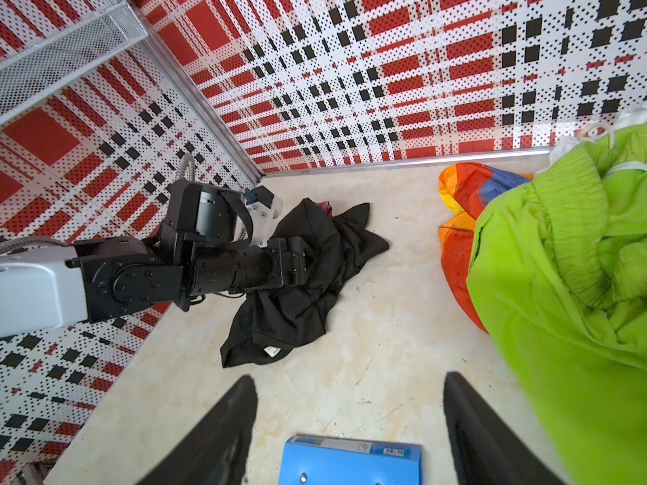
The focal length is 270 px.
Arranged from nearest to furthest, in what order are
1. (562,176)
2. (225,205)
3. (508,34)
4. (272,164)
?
(562,176) → (225,205) → (508,34) → (272,164)

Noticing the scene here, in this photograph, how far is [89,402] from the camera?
630 mm

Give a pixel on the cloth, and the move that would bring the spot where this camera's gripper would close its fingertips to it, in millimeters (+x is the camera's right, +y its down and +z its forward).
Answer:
[296,318], offset (-46, 55, 310)

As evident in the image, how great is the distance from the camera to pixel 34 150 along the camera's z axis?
54.0 centimetres

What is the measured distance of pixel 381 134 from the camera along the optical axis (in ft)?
1.976

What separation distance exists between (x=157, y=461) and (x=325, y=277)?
13.76 inches

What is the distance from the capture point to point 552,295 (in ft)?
0.643

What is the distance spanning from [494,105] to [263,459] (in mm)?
621

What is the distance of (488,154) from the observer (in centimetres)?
49.7

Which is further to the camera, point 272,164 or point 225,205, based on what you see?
point 272,164

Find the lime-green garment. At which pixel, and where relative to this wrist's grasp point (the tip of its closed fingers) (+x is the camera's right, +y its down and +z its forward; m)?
(612, 314), offset (0.200, 0.001, 0.081)

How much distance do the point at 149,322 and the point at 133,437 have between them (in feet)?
0.898

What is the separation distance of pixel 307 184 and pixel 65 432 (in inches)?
26.99

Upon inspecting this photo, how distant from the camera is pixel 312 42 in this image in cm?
50.4

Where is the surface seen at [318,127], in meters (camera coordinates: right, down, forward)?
(-0.009, -0.263, 0.661)

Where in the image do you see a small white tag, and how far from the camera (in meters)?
(271, 351), 0.421 meters

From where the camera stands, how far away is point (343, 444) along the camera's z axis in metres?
0.313

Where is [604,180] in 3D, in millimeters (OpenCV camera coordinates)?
(258, -53, 221)

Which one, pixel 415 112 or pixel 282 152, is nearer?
pixel 415 112

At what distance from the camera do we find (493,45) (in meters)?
0.383
